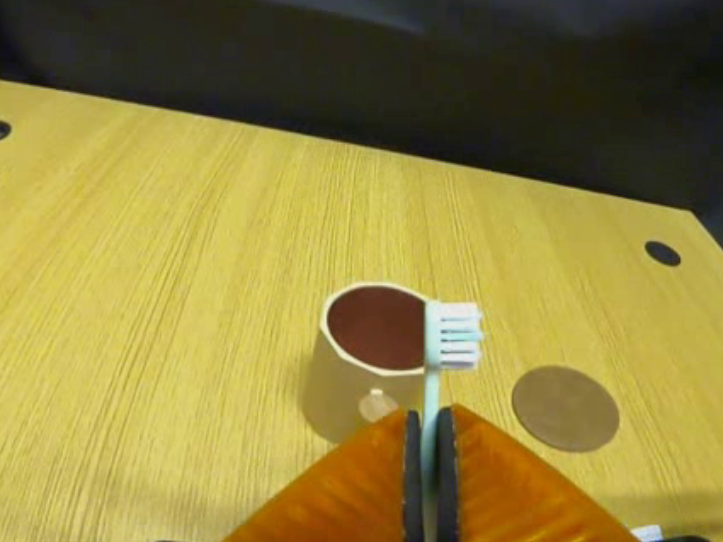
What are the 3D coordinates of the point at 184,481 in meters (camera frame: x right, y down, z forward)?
(-0.102, 0.137, 0.278)

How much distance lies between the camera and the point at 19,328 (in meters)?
0.324

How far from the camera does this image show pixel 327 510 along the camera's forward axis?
10.2 cm

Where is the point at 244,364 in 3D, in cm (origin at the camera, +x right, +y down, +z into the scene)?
(-7.9, 7.3, 35.7)

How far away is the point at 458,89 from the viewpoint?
0.591 m

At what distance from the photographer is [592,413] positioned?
37.1 cm

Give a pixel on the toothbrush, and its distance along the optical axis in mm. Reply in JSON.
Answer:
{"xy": [448, 349], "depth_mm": 146}

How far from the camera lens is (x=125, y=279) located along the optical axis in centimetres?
38.8

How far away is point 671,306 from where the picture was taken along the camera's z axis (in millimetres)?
499

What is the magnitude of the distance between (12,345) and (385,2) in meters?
0.510

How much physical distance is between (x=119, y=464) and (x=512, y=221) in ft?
1.532

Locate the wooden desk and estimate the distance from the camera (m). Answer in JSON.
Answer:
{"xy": [29, 371], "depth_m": 0.302}

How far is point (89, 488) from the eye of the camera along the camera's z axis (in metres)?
0.255

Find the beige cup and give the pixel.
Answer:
[368,357]

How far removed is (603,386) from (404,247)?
0.742 feet

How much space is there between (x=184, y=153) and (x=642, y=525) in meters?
0.560

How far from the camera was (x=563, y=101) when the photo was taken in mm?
594

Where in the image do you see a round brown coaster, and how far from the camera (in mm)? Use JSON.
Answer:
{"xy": [563, 406], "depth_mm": 374}

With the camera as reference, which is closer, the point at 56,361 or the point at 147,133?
the point at 56,361

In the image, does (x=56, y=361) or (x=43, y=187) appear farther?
(x=43, y=187)
